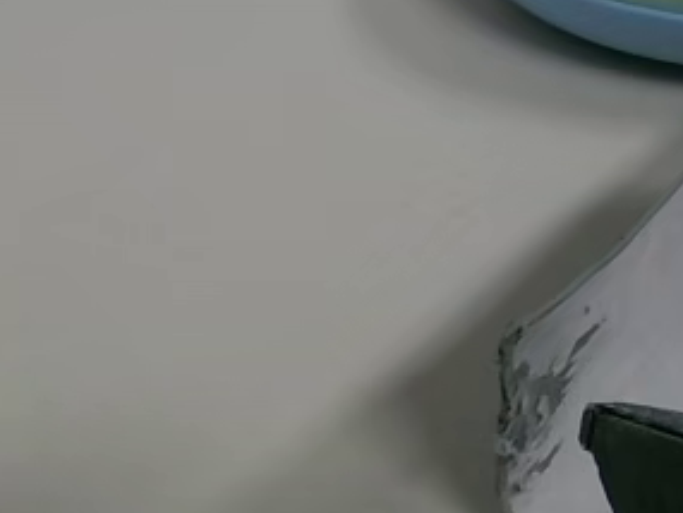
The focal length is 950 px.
- Point (521, 58) or point (171, 336): which one is farther away from the camera?
A. point (171, 336) B. point (521, 58)
- B
- Depth to point (377, 346), please.
A. 20.7 centimetres B. 10.4 centimetres
- A
- From where this photo was taken, how far away is point (360, 133)?
A. 50.8 centimetres B. 14.9 centimetres C. 27.5 centimetres
- C
- Estimate the camera's range to point (430, 291).
A. 22.3 centimetres B. 31.9 centimetres
- A
- Depth estimate for point (87, 360), please.
A. 29.7 centimetres B. 19.8 centimetres
- B
- How far away does point (677, 459) sit from the point where this was shot?
A. 9.4 centimetres B. 15.4 centimetres C. 5.7 centimetres D. 25.2 centimetres
- A
- how far away is point (360, 133) from point (171, 336)
A. 4.4 centimetres B. 9.6 centimetres
- B
